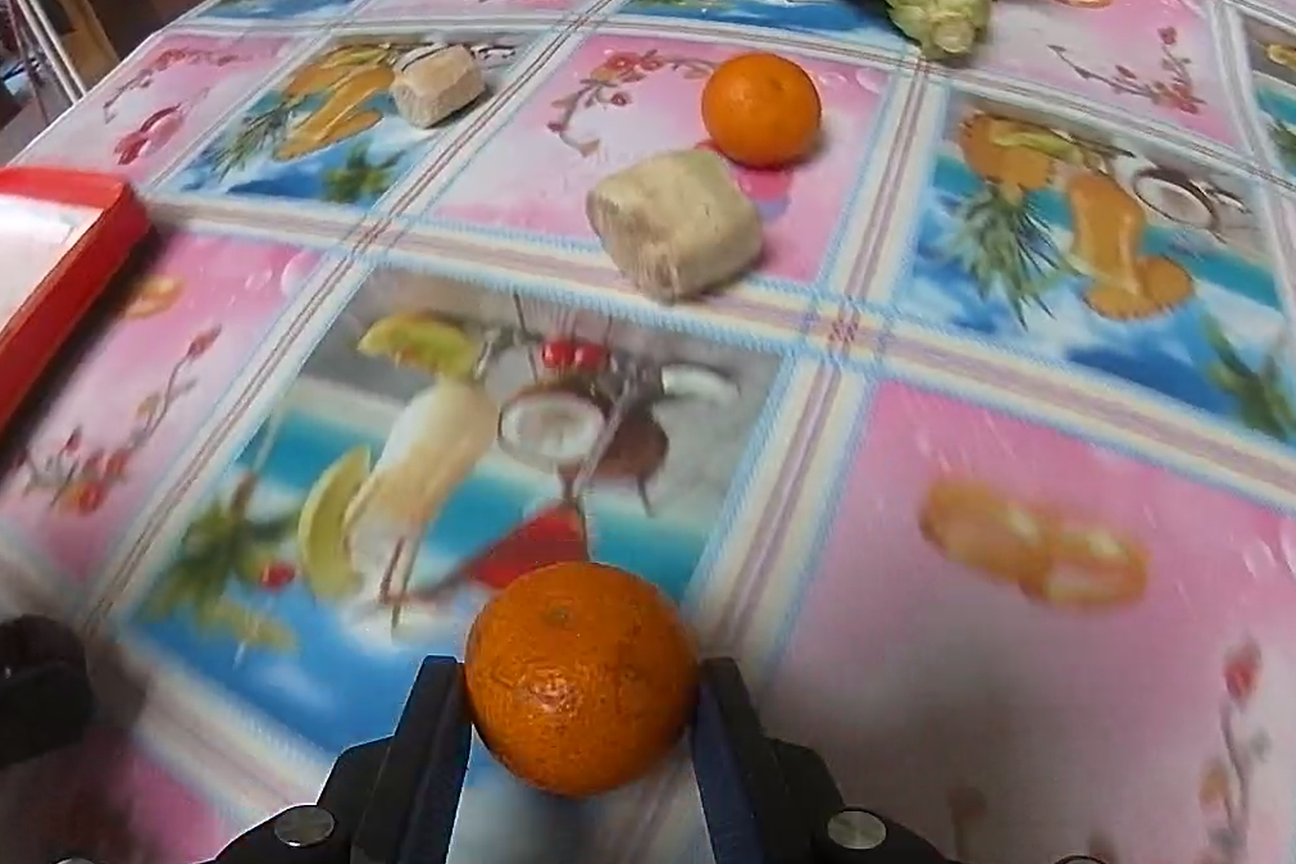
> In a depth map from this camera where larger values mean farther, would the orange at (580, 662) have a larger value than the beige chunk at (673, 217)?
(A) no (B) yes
A
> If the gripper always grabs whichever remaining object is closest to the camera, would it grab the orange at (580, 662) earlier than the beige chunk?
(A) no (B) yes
B
